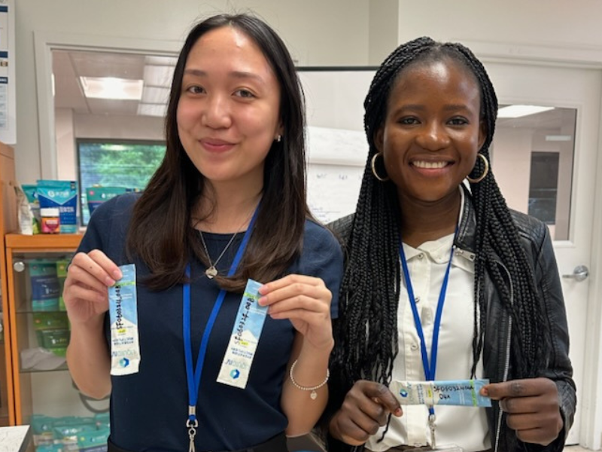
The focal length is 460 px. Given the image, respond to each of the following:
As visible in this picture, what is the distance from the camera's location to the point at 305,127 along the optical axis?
107 centimetres

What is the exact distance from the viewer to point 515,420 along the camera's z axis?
907mm

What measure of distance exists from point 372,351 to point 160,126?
218 centimetres

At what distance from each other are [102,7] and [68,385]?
6.49 ft

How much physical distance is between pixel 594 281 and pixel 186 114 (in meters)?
2.83

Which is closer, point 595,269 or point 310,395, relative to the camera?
point 310,395

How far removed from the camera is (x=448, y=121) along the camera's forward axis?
98cm

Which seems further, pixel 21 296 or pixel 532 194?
pixel 532 194

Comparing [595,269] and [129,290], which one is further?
[595,269]

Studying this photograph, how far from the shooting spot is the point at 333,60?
8.81ft

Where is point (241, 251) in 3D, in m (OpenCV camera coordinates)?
(-0.12, 0.05, 0.95)

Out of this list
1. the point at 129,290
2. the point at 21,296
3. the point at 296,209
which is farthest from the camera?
the point at 21,296

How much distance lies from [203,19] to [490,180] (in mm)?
756

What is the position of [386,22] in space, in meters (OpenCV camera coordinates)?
(0.46, -1.11, 2.51)

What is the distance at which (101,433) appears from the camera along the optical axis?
2.39 meters

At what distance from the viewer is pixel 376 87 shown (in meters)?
1.09

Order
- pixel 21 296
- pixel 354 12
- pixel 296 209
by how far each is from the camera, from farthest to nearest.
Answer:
1. pixel 354 12
2. pixel 21 296
3. pixel 296 209

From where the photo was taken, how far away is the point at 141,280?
908 mm

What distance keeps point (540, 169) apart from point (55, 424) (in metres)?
3.06

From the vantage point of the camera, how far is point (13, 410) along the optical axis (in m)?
2.10

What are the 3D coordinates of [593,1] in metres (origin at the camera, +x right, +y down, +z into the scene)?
(1.68, -1.28, 2.64)

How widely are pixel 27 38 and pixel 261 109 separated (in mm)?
2060

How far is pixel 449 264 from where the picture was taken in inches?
41.2
